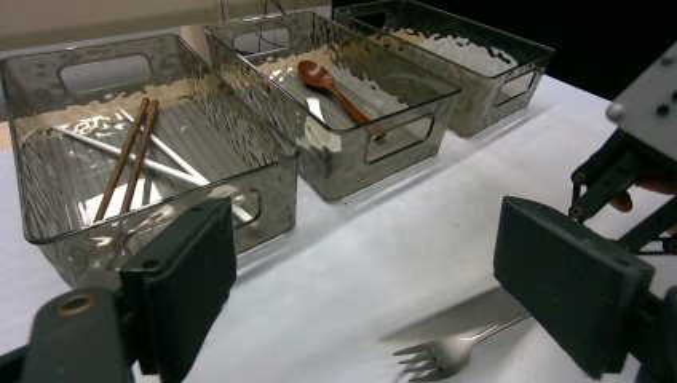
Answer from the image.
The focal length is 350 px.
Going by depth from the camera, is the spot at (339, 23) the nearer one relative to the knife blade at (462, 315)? no
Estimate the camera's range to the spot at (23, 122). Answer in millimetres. 273 millimetres
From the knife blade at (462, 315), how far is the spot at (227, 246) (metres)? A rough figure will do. 0.20 metres
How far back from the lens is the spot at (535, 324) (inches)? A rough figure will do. 9 inches
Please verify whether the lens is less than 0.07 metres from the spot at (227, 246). no
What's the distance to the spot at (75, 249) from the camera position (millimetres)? 177 millimetres
